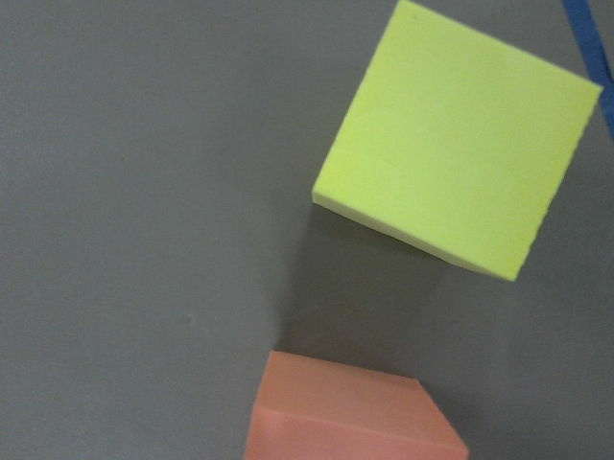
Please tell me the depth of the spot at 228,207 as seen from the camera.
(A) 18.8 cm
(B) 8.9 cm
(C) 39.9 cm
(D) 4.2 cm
(A) 18.8 cm
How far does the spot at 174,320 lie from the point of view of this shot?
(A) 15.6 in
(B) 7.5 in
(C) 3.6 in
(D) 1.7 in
(B) 7.5 in
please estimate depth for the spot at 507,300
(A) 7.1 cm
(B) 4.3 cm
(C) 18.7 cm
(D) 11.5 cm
(C) 18.7 cm
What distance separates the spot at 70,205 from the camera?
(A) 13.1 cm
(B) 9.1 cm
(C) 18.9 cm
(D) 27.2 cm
(C) 18.9 cm
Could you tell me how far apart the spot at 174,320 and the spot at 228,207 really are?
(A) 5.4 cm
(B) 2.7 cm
(A) 5.4 cm
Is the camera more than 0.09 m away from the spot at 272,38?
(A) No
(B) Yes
(B) Yes
